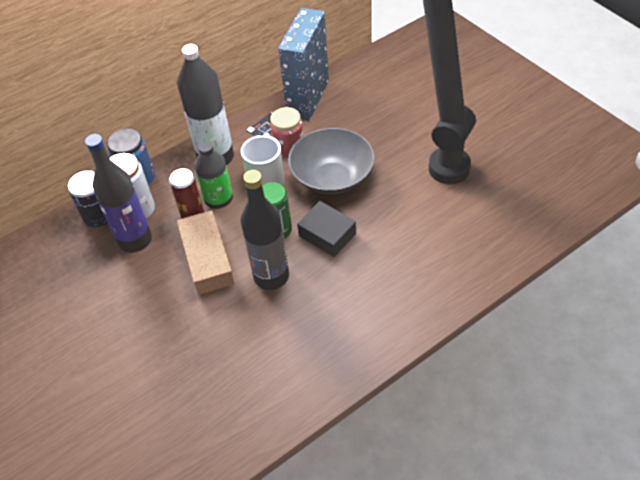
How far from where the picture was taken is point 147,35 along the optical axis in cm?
193.7

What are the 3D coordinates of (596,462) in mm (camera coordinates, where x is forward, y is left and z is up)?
(1982, -748, -602)

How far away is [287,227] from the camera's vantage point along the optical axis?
1.555 meters

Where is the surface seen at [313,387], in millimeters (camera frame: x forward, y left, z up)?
(1359, 12, -274)

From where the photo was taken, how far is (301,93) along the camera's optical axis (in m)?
1.730

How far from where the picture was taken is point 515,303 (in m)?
2.304

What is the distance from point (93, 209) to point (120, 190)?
0.176m

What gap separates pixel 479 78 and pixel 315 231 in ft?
2.161

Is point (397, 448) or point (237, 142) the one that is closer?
point (237, 142)

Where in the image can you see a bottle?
[213, 177]

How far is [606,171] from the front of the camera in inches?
64.69

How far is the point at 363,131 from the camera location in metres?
1.766

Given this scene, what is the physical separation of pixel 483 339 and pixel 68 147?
1331mm

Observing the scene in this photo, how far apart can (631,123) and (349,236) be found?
1.696 m

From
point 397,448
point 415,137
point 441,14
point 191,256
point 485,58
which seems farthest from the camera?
point 397,448

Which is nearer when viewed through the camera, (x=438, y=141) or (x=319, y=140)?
(x=438, y=141)

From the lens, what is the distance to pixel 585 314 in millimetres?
2265

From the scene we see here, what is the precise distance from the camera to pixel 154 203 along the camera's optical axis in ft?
5.456
